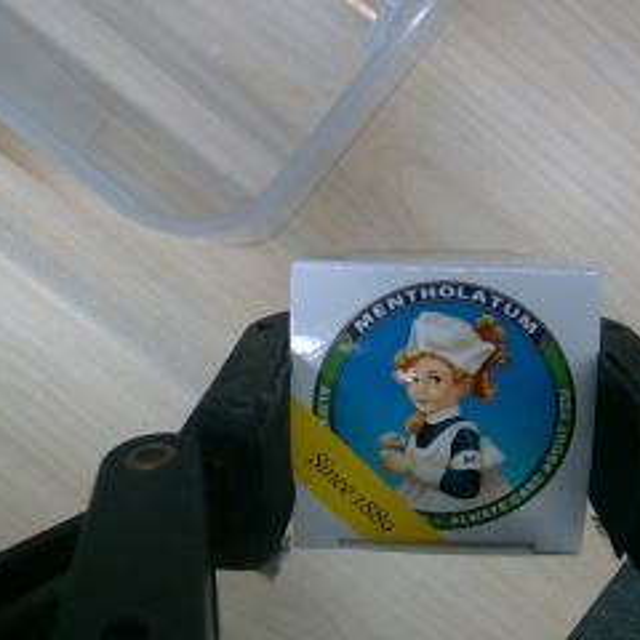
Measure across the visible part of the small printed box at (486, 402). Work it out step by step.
Physical span ≈ 4.5 cm
Opposite edges: (294, 402), (593, 402)
Span in pixels = 593 - 294 = 299 px
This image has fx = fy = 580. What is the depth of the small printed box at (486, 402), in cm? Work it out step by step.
Depth = focal length × physical span / span in pixels = 580 × 4.5 / 299 = 8.7 cm
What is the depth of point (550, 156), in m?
0.28
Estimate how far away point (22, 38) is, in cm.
25.5
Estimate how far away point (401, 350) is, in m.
0.09
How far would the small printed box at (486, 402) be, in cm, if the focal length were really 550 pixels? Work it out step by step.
Depth = focal length × physical span / span in pixels = 550 × 4.5 / 299 = 8.3 cm
